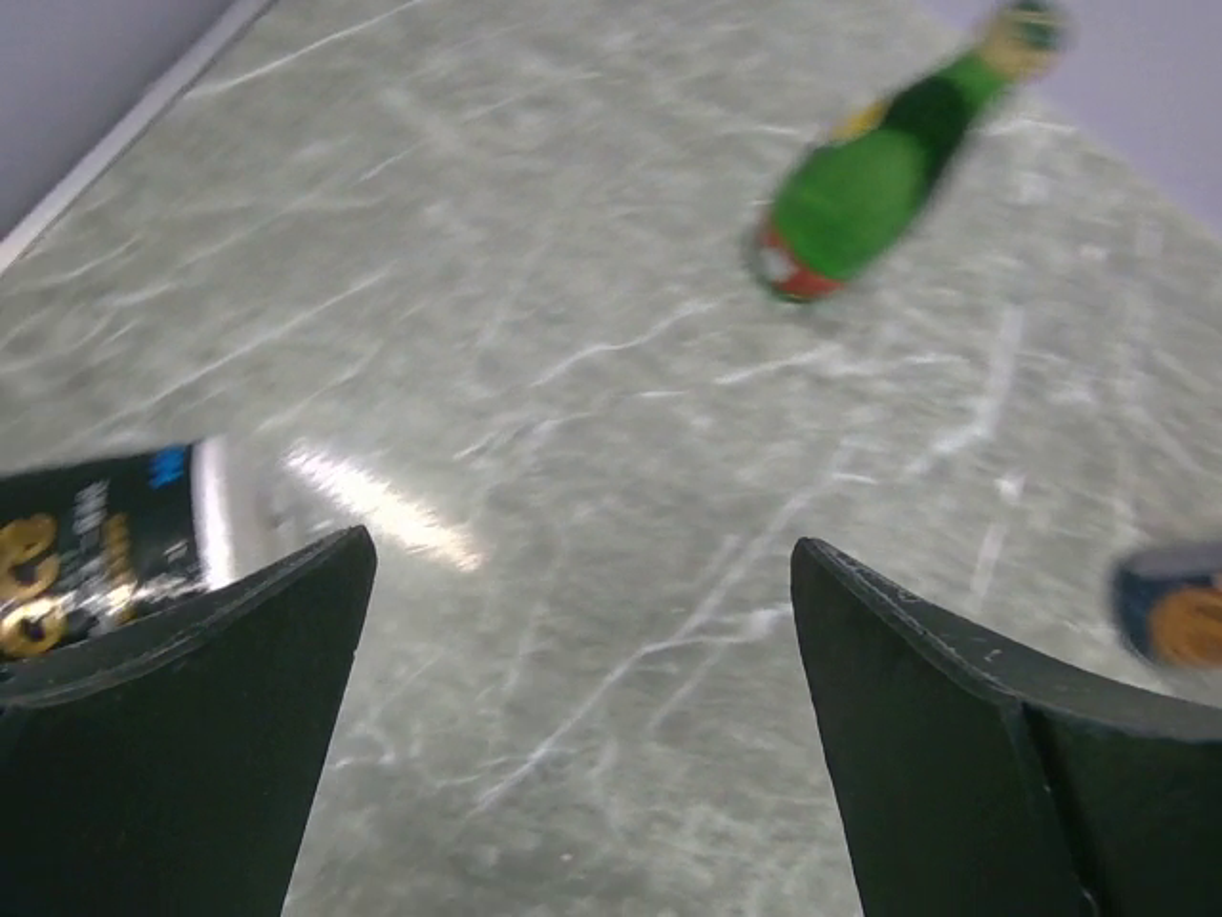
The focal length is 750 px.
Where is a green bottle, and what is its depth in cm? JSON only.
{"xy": [854, 195], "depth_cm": 35.4}
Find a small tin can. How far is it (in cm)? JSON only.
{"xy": [1165, 587], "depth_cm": 41.9}
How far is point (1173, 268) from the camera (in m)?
0.536
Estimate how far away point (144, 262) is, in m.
0.349
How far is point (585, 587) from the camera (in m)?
0.371
